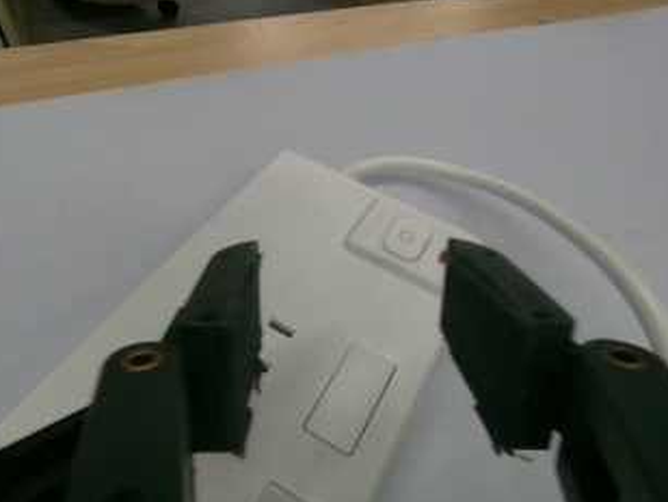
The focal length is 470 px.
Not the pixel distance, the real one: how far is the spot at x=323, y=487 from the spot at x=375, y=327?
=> 47 millimeters.
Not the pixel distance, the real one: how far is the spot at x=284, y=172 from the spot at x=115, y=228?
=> 70 millimeters.
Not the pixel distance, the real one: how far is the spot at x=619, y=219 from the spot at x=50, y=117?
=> 273 millimeters.
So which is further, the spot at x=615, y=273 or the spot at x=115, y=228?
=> The spot at x=115, y=228.
